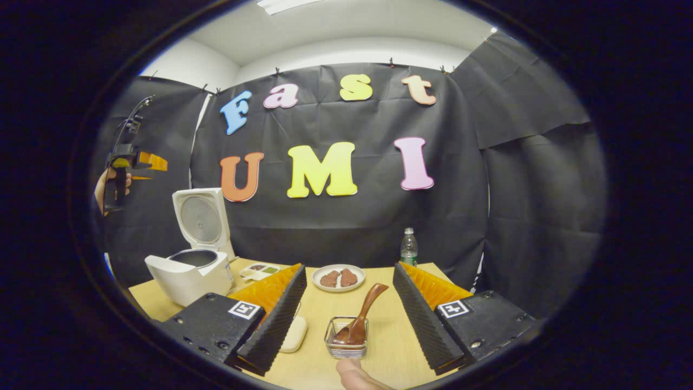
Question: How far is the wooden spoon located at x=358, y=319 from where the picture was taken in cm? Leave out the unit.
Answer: 24

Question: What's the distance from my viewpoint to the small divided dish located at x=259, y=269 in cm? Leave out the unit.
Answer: 64

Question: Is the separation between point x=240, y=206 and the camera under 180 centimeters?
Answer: yes

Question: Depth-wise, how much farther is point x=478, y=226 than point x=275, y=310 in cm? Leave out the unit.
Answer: 70

